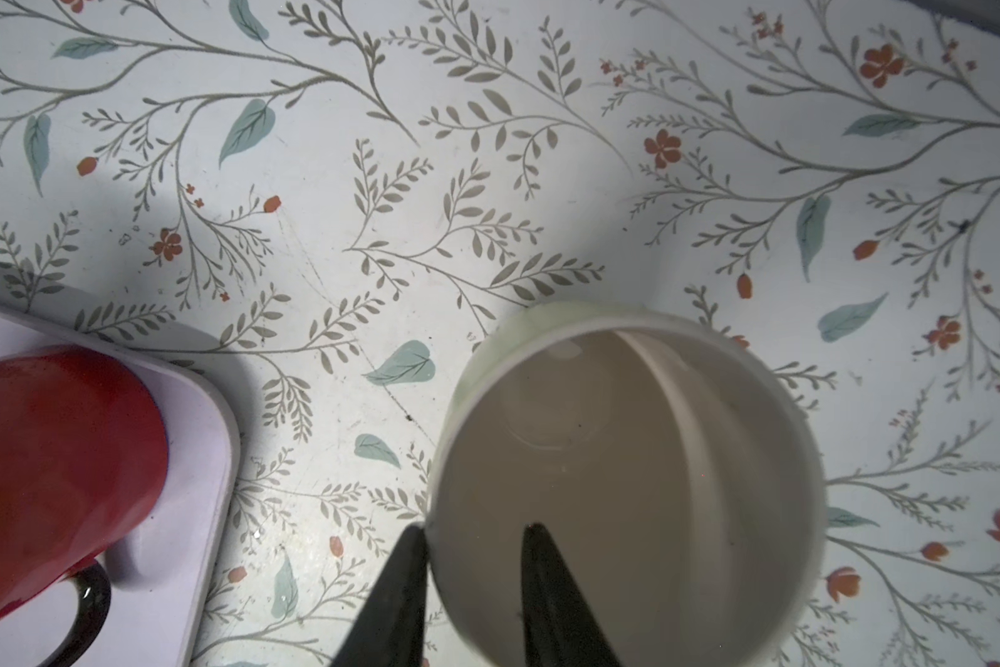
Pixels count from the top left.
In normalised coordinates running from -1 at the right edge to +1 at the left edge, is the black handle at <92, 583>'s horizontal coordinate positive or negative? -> Positive.
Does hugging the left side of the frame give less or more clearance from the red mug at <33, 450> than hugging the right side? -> Less.
